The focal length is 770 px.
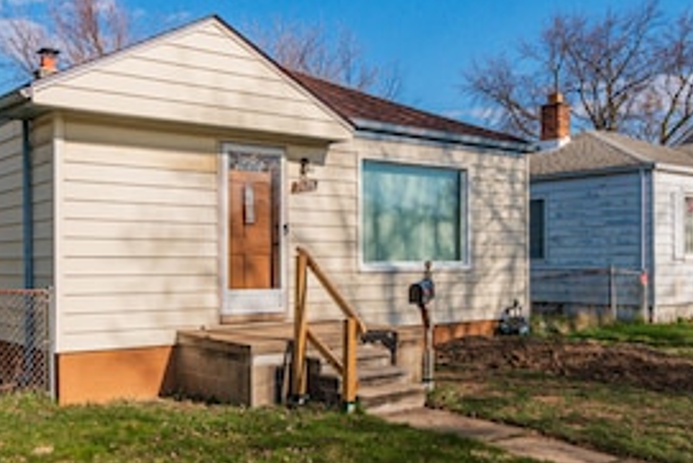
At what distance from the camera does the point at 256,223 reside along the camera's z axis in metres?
9.19

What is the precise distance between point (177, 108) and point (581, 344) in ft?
24.3

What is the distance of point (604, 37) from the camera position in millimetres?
39991

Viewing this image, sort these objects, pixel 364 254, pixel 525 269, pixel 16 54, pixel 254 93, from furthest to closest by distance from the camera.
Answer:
pixel 16 54 → pixel 525 269 → pixel 364 254 → pixel 254 93

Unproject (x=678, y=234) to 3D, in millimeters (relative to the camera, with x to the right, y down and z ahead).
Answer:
(6748, 91, 16495)

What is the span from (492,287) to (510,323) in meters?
0.70

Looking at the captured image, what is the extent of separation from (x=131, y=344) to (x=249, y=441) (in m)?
2.47

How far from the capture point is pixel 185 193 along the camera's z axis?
8451mm

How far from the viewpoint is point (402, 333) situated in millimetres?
8646

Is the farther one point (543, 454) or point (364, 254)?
point (364, 254)

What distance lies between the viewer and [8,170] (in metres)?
8.47

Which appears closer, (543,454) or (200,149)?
(543,454)

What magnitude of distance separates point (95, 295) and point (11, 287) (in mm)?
1464

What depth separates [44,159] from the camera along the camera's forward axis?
25.4 feet

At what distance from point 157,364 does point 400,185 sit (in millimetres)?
4553

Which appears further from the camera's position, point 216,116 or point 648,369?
point 648,369

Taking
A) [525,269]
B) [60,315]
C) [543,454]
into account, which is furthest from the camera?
[525,269]

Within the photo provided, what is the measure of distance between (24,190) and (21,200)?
0.14 metres

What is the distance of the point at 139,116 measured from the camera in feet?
25.5

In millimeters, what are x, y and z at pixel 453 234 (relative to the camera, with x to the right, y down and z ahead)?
(1570, 58, 11764)

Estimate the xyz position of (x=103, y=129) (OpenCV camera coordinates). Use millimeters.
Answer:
(-2521, -1049, 7803)

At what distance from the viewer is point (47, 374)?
7.44 m

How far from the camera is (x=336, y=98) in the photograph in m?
11.7
